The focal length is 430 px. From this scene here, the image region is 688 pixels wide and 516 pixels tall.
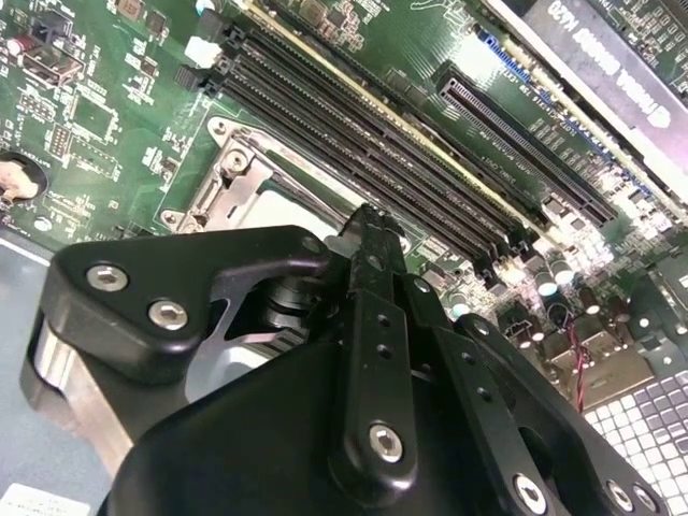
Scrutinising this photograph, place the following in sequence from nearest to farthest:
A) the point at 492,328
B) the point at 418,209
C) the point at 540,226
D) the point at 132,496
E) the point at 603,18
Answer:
the point at 132,496 → the point at 603,18 → the point at 492,328 → the point at 540,226 → the point at 418,209

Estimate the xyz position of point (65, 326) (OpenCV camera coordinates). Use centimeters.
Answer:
(-4.4, 1.1, 6.7)

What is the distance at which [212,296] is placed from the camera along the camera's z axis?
0.084 m

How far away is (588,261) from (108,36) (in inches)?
8.61

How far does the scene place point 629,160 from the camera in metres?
0.090

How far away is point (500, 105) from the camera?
15.5 cm

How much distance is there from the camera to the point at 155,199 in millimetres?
196

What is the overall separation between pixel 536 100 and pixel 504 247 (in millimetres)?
62

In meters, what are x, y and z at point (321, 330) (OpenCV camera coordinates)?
(-0.005, 0.019, 0.106)

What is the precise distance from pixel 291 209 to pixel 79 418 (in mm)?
124

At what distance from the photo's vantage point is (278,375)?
2.92 inches

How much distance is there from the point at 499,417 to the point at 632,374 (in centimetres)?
15.8

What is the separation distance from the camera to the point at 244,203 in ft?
0.605

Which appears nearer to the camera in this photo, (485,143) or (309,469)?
(309,469)

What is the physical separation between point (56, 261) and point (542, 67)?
0.095m

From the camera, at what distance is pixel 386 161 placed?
0.554ft

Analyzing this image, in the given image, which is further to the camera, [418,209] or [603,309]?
[603,309]

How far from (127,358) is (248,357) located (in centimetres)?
19.8

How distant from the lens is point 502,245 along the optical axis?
18.6 centimetres

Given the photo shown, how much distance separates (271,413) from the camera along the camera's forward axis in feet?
0.218

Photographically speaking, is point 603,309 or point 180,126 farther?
point 603,309

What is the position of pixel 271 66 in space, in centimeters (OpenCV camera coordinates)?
(-2.5, -6.9, 15.4)

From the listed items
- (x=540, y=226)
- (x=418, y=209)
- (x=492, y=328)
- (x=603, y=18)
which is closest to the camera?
(x=603, y=18)
